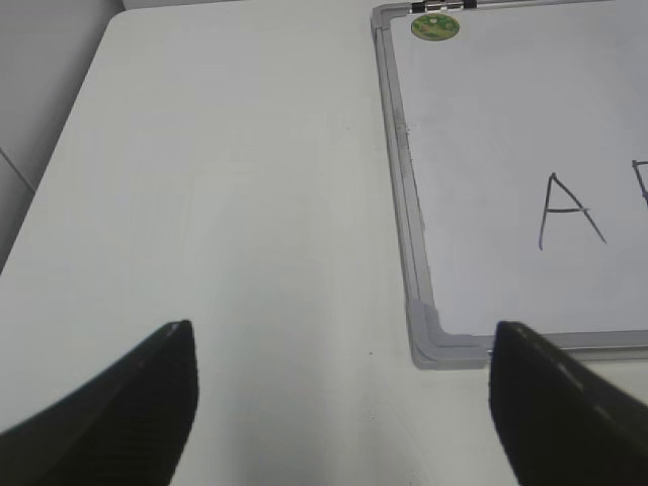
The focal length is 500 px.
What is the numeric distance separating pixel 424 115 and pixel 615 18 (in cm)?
27.6

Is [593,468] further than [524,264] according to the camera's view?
No

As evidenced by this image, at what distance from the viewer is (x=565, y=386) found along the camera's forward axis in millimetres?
89

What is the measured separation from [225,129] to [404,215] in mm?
208

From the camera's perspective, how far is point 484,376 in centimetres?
33.2

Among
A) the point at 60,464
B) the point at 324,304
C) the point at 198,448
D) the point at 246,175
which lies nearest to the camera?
the point at 60,464

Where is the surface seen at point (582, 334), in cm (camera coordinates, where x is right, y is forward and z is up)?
(17.5, 34.1, -7.3)

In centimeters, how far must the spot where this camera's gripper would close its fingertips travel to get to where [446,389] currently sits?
23.3

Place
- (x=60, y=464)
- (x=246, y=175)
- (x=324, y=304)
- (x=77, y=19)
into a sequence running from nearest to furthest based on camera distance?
(x=60, y=464)
(x=324, y=304)
(x=246, y=175)
(x=77, y=19)

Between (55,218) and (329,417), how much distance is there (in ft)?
0.978

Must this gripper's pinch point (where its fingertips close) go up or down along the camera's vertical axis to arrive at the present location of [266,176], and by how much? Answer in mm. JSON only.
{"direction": "up", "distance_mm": 81}

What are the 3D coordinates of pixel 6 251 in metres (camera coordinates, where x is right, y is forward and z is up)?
(-0.289, 0.458, -0.023)

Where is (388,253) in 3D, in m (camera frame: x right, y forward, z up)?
(0.051, 0.397, -0.022)

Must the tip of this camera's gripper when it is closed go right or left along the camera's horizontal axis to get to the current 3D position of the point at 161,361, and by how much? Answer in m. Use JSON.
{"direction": "left", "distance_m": 0.036}

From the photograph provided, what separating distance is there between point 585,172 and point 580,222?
57 millimetres

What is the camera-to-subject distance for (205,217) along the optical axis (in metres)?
0.432

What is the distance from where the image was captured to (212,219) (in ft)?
1.410

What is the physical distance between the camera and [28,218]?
1.456 feet

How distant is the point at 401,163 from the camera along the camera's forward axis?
452mm

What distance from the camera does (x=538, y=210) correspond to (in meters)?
0.409

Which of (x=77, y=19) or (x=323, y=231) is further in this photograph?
(x=77, y=19)

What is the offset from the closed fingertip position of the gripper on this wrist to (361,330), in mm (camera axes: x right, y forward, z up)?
(24, 237, -39)

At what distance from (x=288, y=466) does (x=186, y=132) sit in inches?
13.07

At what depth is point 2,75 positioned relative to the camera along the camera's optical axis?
0.465m

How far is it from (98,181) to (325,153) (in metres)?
0.212

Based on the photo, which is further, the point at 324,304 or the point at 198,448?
the point at 324,304

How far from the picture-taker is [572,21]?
57.1 cm
